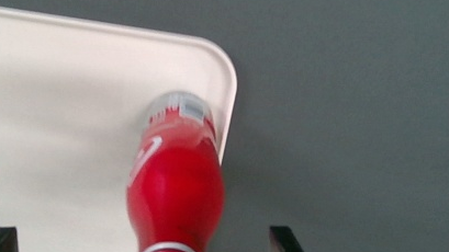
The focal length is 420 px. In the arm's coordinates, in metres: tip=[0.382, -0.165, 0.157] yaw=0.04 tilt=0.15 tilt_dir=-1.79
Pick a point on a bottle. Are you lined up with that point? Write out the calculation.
Bottle: at (174, 204)
Spot straight below the gripper: (151, 155)
Offset right in the picture: about 0.012 m
Offset up in the picture: about -0.009 m
Picture right, in the arm's axes = (cos(yaw), sin(yaw)) = (cos(0.04), sin(0.04)) = (0.999, 0.040)
Picture up, in the arm's axes = (-sin(yaw), cos(yaw)) = (-0.040, 0.999)
Move = offset right * picture right + offset up * picture up = 0.012 * (0.999, 0.040) + (-0.009) * (-0.040, 0.999) = (0.012, -0.009) m
Goal = tip + move = (0.382, -0.165) + (0.012, -0.009) = (0.394, -0.174) m
Distance to move = sqrt(0.012^2 + (-0.009)^2) = 0.015 m
Lined up (within 0.02 m)? 0.015 < 0.02, so yes
